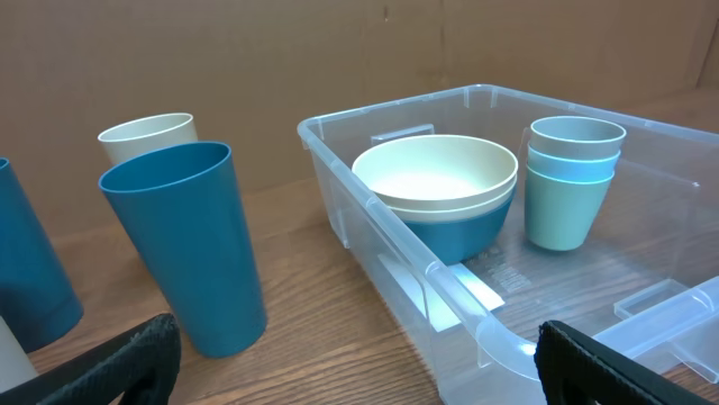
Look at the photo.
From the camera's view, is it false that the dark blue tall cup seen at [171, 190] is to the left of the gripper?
no
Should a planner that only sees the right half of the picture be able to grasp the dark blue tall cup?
no
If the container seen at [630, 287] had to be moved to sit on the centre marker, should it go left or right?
left
